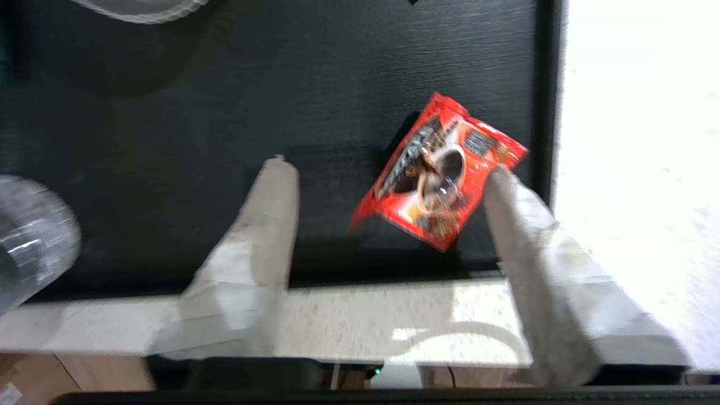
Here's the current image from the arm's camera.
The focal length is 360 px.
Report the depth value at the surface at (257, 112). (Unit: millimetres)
169 mm

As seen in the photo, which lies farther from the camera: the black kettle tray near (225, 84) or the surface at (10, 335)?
the surface at (10, 335)

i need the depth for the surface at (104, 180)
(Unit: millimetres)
190 mm

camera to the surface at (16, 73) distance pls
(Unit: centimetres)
17.3 cm

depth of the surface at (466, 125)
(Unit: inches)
6.2 in

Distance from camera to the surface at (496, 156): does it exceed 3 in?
yes

